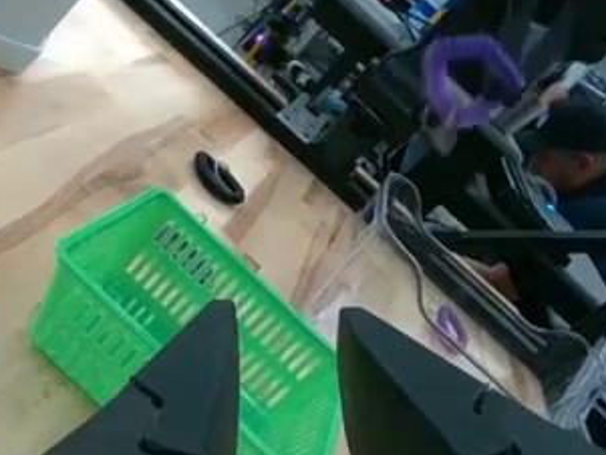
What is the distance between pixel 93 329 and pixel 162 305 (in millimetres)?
98

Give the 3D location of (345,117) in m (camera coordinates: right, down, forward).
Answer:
(0.047, -0.128, 0.768)

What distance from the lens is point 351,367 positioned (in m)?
0.096

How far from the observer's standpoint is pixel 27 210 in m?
0.340

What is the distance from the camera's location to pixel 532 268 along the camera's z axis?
36.13 inches

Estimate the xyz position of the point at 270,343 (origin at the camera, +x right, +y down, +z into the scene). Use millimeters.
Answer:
(-20, 67, 380)

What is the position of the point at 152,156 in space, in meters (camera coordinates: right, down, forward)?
(-0.119, -0.056, 0.501)

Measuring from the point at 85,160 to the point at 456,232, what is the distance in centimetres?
53.4

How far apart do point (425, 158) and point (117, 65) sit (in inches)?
26.61

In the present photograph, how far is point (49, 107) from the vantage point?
0.436 m

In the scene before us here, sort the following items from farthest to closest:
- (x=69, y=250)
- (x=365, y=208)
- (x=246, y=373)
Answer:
(x=365, y=208) → (x=246, y=373) → (x=69, y=250)

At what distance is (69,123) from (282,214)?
23.4 centimetres

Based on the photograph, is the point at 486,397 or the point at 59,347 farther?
the point at 59,347

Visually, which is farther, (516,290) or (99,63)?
(516,290)

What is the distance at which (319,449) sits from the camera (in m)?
0.308

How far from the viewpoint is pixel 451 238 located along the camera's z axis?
2.752 ft

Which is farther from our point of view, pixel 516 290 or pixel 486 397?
pixel 516 290

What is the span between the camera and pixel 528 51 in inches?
11.85

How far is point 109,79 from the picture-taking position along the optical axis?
536 millimetres

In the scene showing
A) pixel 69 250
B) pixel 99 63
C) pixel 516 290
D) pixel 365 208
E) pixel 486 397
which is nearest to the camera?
pixel 486 397

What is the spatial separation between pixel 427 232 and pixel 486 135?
14.57 inches

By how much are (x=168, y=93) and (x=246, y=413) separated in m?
0.348

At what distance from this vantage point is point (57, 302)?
0.277m
